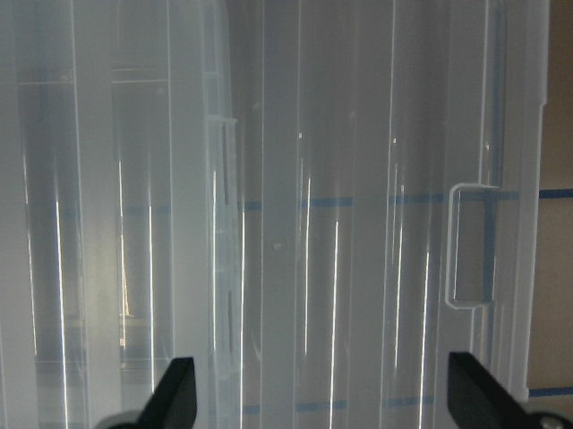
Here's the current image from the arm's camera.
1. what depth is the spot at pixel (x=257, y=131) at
44.9 cm
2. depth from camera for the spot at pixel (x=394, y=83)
45.0 cm
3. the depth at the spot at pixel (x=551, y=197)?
47.1 cm
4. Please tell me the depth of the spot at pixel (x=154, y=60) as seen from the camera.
37.8 cm
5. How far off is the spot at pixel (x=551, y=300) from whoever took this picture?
48.6 cm
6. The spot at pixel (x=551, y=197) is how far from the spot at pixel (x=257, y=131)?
34.1 cm
